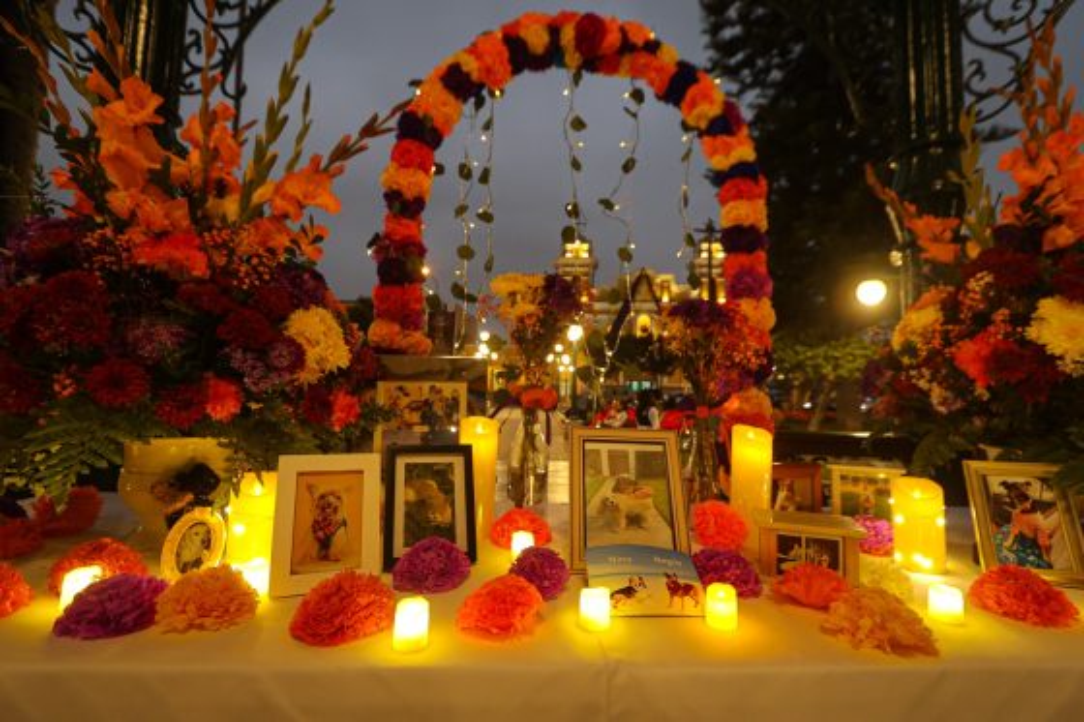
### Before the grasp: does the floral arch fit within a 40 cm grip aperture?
No.

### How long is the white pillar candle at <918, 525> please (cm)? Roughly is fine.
14 cm.

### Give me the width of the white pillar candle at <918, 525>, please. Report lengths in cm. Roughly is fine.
7 cm.

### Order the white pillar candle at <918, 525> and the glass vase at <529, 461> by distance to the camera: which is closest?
The white pillar candle.

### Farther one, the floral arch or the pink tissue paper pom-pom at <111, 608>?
The floral arch.

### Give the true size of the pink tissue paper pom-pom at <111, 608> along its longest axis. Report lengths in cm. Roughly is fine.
13 cm.

